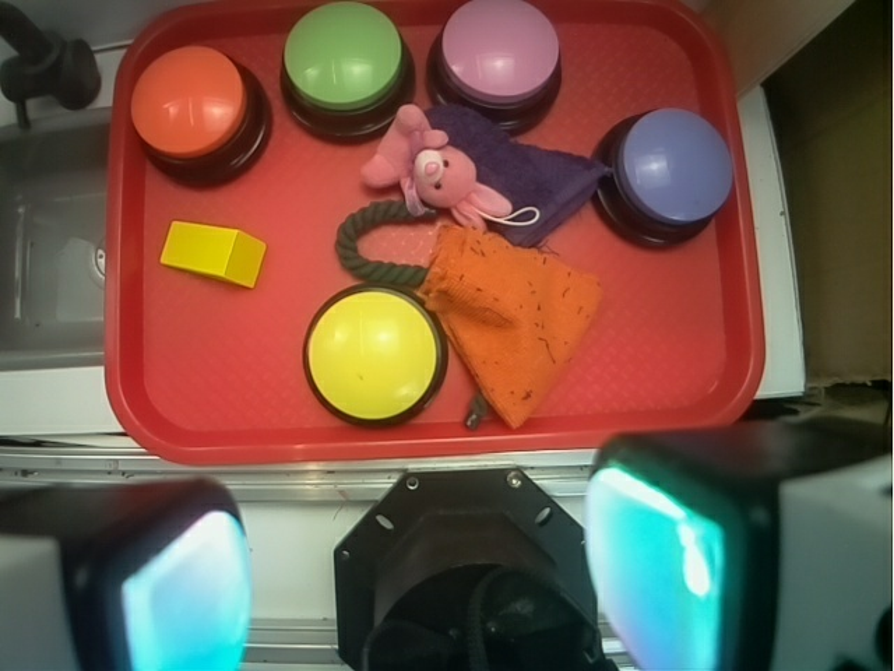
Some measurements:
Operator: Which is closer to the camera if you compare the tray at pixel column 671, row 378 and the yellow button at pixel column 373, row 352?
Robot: yellow button
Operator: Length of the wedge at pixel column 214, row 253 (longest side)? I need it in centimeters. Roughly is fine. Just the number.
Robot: 6
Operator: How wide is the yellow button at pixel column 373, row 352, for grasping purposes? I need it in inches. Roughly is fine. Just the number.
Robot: 3
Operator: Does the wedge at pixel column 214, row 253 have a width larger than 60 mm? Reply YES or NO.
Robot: NO.
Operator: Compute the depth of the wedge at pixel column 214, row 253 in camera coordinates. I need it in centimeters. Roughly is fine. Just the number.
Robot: 27
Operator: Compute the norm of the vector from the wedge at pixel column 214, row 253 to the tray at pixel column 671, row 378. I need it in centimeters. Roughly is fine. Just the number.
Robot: 30
